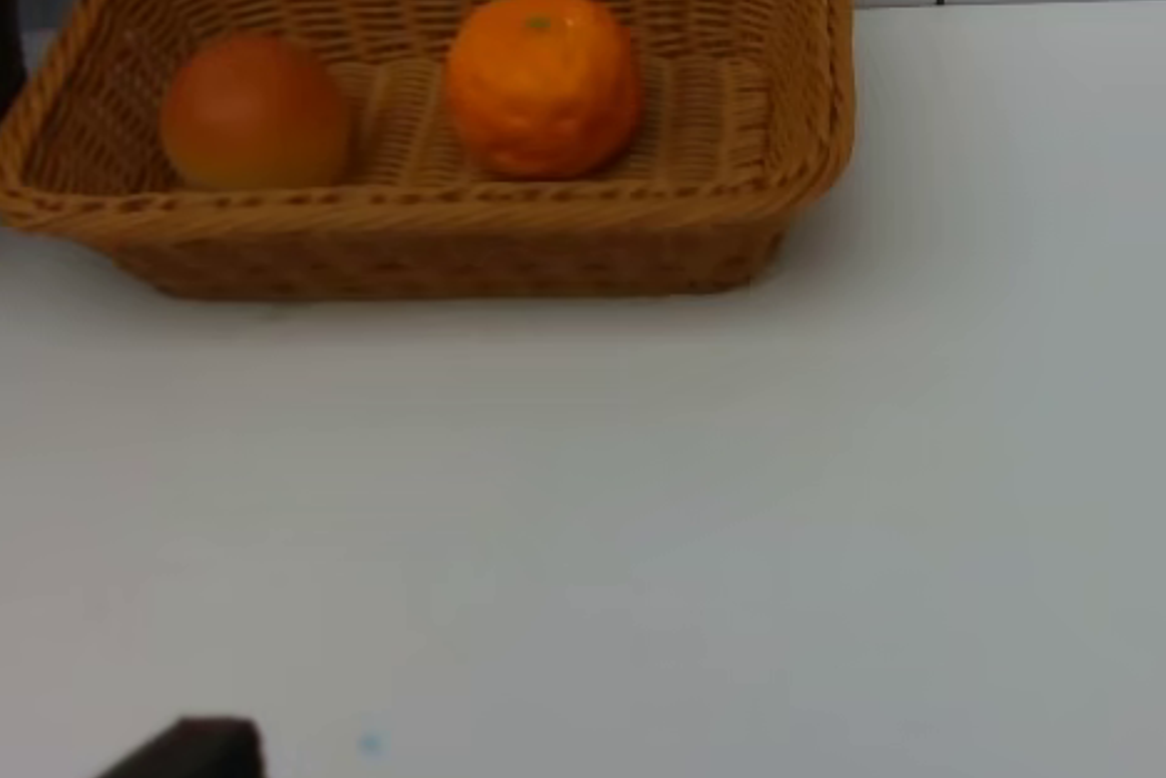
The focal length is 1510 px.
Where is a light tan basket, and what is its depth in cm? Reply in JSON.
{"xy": [828, 38], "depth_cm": 55.5}
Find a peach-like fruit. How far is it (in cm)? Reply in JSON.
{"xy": [255, 115], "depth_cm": 53.9}
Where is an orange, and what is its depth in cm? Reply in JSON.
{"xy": [544, 81], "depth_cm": 55.0}
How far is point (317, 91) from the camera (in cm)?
56.1
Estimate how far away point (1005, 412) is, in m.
0.505
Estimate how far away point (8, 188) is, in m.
0.499
